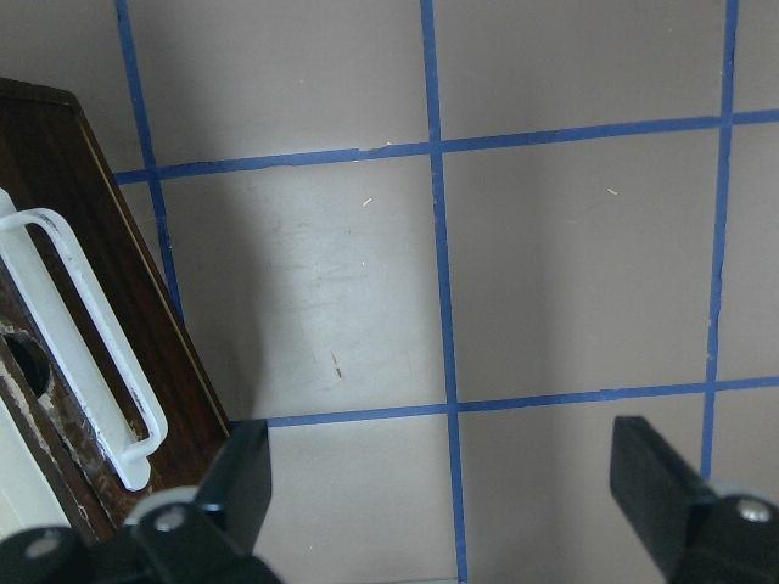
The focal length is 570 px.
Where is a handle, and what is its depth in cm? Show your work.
Position in the image: (123, 449)
Edges: (19, 212), (147, 455)
Apparent span = sqrt((147 - 19)^2 + (455 - 212)^2) = 275 px
Actual span: about 16.1 cm
Depth = focal length * actual span / apparent span = 570 * 16.1 / 275 = 33.4 cm
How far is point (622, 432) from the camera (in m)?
0.14
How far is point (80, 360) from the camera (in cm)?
34.6
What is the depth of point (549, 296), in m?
0.50
